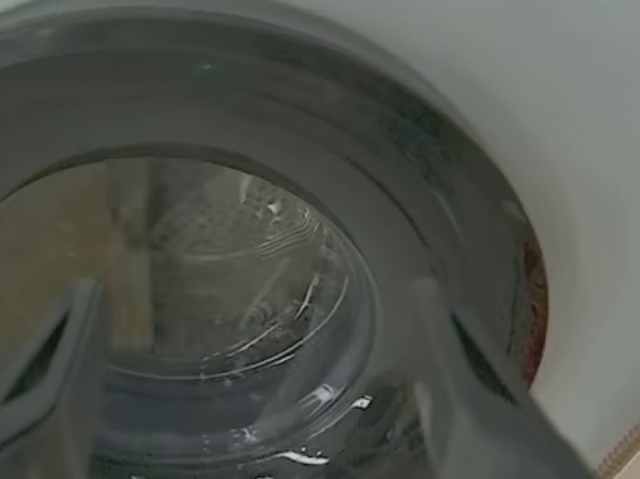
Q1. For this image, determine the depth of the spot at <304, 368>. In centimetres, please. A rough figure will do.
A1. 61 centimetres from the camera.

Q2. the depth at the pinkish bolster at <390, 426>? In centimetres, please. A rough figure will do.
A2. No pinkish bolster in view, so I can't say.

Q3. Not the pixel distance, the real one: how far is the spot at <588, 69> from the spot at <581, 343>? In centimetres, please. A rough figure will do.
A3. Looks like 22 centimetres.

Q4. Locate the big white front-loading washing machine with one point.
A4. <344, 11>

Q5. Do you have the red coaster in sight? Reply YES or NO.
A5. NO.

